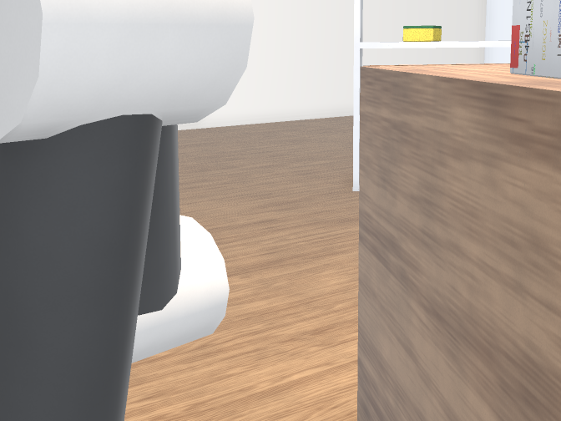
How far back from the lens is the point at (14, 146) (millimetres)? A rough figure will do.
~287 millimeters
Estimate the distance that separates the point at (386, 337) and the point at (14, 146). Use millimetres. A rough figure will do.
~408 millimeters
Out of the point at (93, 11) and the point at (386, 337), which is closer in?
the point at (93, 11)
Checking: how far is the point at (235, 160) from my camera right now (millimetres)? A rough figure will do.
~2409 millimeters
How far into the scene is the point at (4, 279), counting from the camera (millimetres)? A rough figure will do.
~306 millimeters
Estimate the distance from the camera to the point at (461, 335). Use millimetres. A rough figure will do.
~466 millimeters
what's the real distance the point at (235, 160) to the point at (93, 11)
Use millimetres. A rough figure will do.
~2159 millimeters
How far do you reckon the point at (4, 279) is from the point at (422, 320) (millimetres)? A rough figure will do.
~308 millimeters
